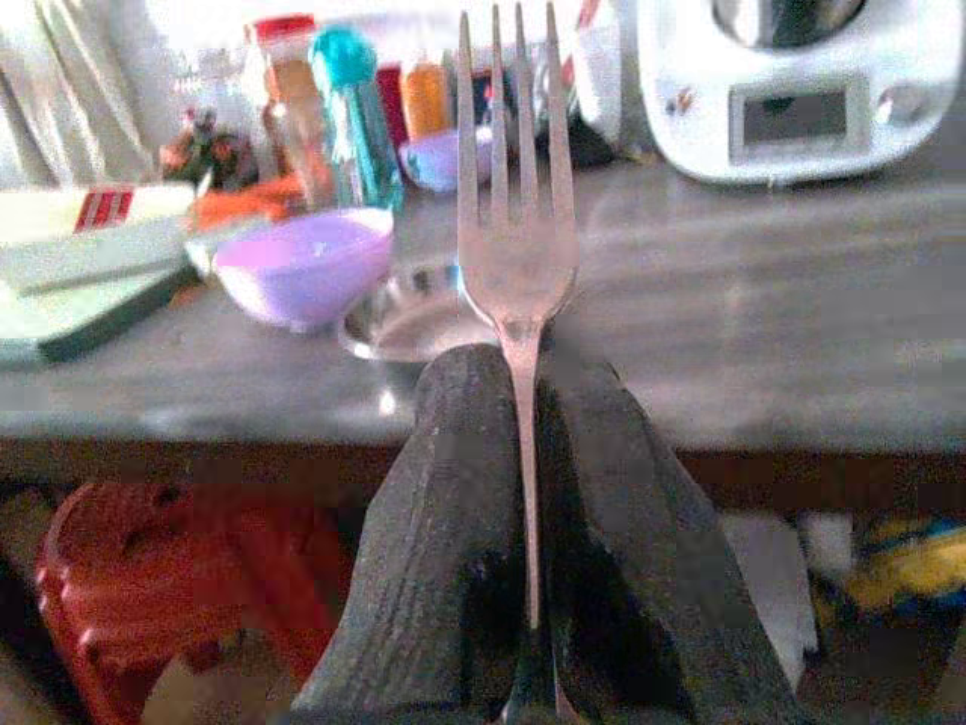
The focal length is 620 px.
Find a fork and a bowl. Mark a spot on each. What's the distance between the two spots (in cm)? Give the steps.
Fork: at (518, 257), depth ≈ 11.3 cm
Bowl: at (296, 272), depth ≈ 41.4 cm
Difference across the image ≈ 13.8 cm
Depth difference = 41.4 - 11.3 = 30.1 cm
Distance = √(difference across the image² + depth difference²) = √(13.8² + 30.1²) = 33.1 cm
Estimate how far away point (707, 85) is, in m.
0.61
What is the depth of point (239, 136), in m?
0.92
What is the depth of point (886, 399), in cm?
28.9
